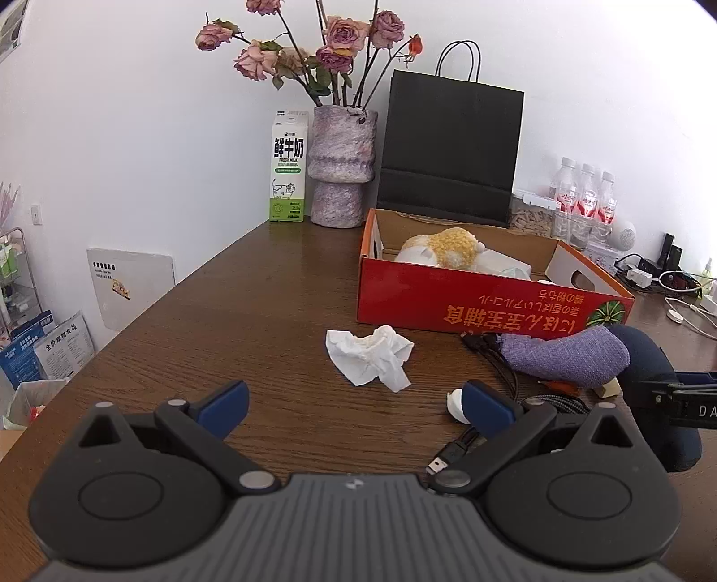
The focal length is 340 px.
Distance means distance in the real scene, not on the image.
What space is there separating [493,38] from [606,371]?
70.6 cm

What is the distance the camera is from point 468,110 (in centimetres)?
51.8

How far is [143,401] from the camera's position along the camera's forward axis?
8.18 inches

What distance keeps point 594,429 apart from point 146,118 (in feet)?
3.371

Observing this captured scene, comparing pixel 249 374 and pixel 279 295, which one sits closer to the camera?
pixel 249 374

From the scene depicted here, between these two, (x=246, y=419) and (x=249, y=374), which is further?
(x=249, y=374)

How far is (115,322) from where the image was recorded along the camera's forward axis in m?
1.008

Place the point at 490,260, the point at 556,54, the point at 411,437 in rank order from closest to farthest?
the point at 411,437
the point at 490,260
the point at 556,54

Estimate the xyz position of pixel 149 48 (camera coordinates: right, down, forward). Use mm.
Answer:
(-565, -689, 584)

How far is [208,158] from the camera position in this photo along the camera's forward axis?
72.0 cm

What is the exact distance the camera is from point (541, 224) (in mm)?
581

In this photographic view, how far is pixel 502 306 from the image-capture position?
1.014ft

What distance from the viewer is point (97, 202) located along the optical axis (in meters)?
0.808

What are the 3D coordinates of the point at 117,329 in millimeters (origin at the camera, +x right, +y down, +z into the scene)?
(-894, 111, 1021)

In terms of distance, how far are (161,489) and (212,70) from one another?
879mm

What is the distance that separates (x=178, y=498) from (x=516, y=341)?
327 mm

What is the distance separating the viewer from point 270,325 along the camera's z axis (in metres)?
0.320

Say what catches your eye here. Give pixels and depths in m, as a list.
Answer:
- crumpled white tissue (370, 354): 0.254 m
